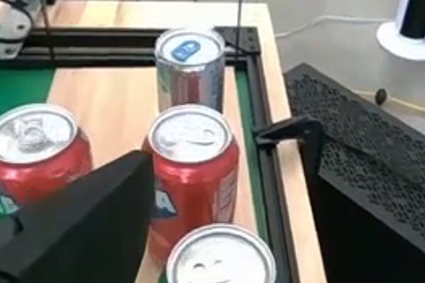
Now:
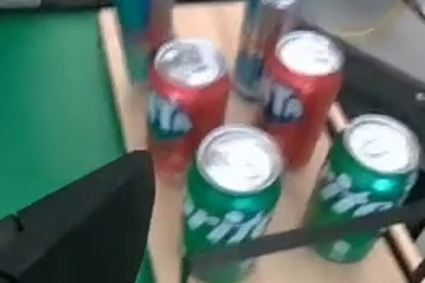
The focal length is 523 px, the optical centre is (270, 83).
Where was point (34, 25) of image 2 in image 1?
[2, 80]
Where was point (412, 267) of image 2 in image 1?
out of view
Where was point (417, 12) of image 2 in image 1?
out of view
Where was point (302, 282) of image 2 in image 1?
out of view
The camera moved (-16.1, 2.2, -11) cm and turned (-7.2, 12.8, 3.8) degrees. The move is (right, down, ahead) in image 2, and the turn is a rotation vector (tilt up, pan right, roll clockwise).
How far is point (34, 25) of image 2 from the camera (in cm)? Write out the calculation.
Same point in image 1: (2, 80)
Lens distortion: small
With the camera's turn undone = (2, 80) rotated by (7.2, -12.8, -3.8) degrees = (-172, 33)
Parallax in x = -172 − 34 = -206 px
Pixels from centre = -172 − 270 = -442 px
Depth = (focal length × move right − pixels from centre × move ahead) / parallax = (523 × (-16.1) − (-442) × (-11)) / (-206) = (-8420.3 − 4862) / (-206) = -13282.3 / (-206) = 64.5 cm
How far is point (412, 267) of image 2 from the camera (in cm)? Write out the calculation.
Same point in image 1: out of view, so can't triangulate
Estimated depth ≈ 44.4 cm
